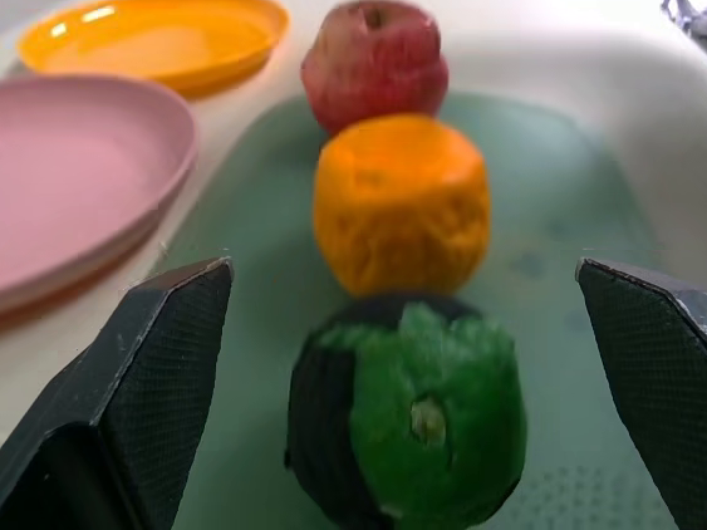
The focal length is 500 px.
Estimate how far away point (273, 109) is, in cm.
31.2
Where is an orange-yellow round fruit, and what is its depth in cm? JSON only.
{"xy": [402, 197], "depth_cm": 15.3}
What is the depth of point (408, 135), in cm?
17.7
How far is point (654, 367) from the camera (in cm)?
7.6
